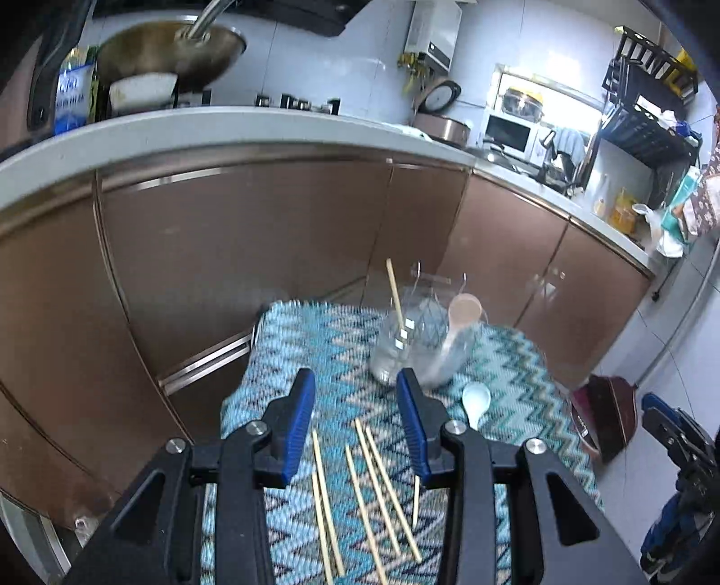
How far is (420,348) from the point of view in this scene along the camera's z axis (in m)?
0.358

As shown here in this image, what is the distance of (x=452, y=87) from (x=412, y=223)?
109.5cm

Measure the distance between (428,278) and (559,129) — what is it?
39.50 inches

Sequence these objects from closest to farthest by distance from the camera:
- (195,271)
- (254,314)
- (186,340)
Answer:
(195,271), (186,340), (254,314)

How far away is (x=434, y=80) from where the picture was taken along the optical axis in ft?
3.602

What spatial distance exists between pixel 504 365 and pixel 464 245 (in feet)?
2.484

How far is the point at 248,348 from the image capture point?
1.596ft

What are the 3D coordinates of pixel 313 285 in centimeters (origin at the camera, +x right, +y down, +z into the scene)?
(-8.9, -3.6, 57.9)

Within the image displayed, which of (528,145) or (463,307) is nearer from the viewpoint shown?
(463,307)

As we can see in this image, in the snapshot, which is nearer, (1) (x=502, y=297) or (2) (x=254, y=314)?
(2) (x=254, y=314)

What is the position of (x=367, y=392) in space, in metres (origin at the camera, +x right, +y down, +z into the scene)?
(0.016, 0.130, 0.388)

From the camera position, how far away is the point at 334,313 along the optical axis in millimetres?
516

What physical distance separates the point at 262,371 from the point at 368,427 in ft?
0.565

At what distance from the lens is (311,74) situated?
778 mm

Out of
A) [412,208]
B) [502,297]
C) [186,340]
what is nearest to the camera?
[186,340]

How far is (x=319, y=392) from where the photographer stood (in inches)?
14.73

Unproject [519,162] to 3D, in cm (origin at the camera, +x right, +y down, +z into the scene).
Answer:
(90.5, -78.1, 119.5)

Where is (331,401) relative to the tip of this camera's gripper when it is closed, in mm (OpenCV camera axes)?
(-34, 102, 236)

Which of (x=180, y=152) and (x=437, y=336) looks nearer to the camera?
(x=180, y=152)

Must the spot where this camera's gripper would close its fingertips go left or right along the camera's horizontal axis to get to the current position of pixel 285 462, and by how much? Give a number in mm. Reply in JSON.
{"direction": "left", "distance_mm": 20}

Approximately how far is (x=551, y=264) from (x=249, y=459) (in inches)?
45.98

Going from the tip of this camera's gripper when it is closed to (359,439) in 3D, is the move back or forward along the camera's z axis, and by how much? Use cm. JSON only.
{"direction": "forward", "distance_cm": 19.4}

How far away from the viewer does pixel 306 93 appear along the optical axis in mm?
827

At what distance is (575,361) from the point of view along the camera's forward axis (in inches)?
36.47

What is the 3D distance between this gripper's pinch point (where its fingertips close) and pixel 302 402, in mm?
40

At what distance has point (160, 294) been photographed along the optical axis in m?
0.306

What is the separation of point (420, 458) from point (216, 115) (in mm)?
354
